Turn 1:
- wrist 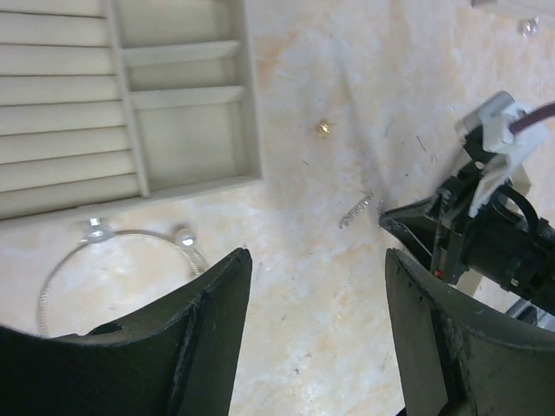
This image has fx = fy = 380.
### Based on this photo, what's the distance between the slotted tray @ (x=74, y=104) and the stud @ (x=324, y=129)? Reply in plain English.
That's roughly 7.4 in.

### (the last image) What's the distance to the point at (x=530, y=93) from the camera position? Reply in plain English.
That's 19.3 in.

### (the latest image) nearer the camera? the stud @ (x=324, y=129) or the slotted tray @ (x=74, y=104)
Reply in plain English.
The slotted tray sits closer.

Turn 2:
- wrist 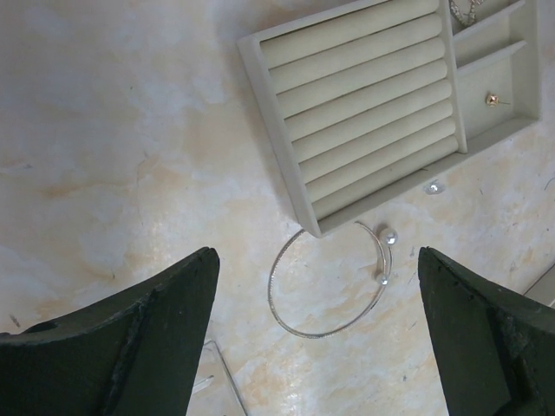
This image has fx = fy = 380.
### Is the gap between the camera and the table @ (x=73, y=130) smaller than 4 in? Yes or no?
no

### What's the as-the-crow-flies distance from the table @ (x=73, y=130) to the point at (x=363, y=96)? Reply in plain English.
Around 6.9 in, point to point.

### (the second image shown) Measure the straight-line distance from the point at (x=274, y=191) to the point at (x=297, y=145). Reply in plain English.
About 1.5 in apart.

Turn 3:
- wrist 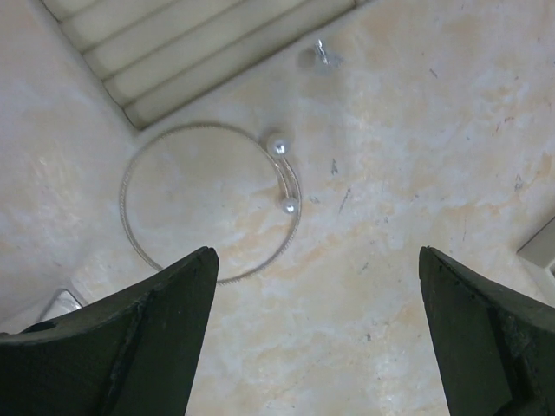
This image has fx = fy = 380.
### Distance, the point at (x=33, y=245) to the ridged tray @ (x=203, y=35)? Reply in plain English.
6.2 in

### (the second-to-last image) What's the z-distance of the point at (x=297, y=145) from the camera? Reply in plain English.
It's roughly 9.5 in from the lens.

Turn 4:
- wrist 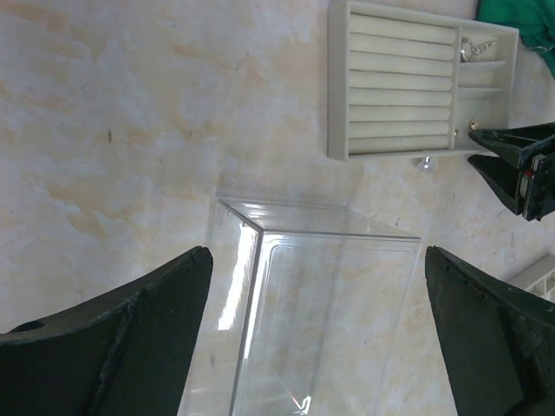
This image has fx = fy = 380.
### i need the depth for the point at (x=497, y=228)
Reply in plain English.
Its depth is about 19.0 in.

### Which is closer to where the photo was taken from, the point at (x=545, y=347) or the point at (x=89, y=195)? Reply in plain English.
The point at (x=545, y=347).

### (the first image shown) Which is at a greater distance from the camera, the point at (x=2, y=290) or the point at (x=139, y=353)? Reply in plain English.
That would be the point at (x=2, y=290).

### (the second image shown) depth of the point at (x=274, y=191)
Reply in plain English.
I'd estimate 10.4 in.

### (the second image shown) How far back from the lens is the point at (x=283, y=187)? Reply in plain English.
It's 10.4 in away.

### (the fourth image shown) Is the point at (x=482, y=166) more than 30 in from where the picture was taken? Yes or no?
no

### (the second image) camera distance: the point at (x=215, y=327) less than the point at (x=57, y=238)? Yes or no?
no

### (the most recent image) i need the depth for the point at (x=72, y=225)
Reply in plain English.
The point at (x=72, y=225) sits about 11.1 in away.

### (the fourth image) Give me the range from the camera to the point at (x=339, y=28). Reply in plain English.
Around 12.2 in.

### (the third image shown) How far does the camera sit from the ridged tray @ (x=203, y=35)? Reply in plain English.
Estimated at 7.8 in.

